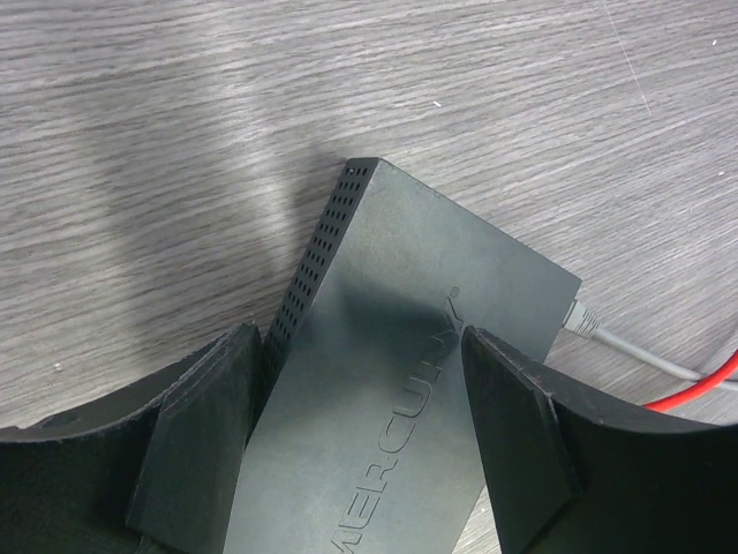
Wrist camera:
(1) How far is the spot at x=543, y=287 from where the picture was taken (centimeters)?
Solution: 16.7 centimeters
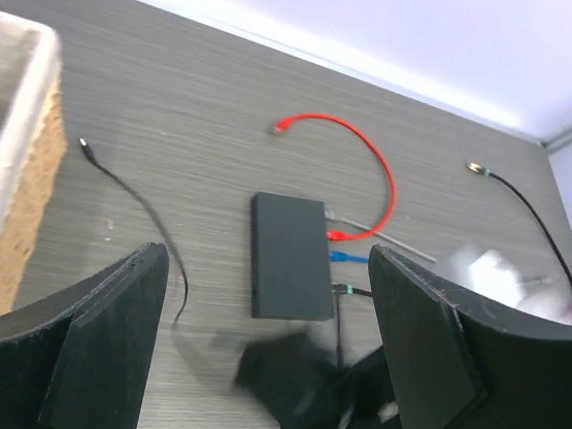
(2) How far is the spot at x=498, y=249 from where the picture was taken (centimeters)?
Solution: 69.8 centimeters
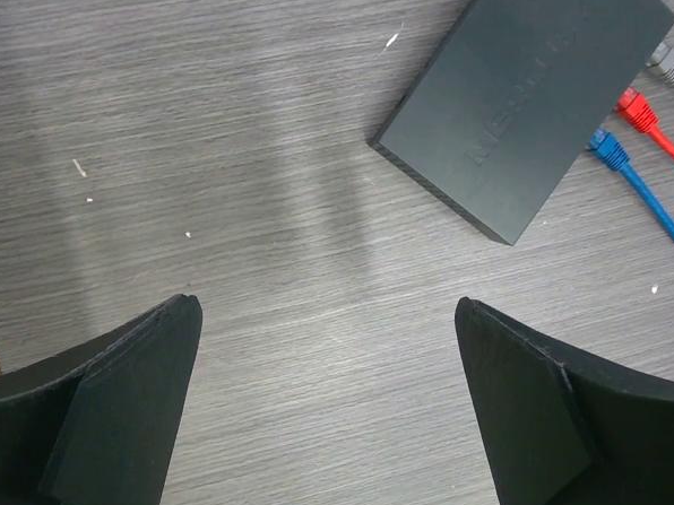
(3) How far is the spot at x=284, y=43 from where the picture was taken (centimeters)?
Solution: 24.4 centimeters
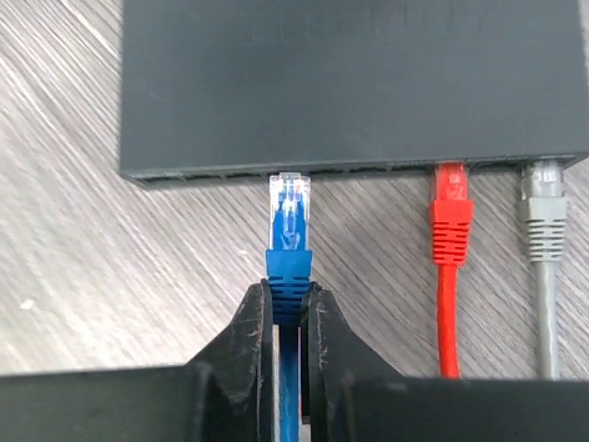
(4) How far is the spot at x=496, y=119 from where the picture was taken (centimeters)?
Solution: 15.9 centimeters
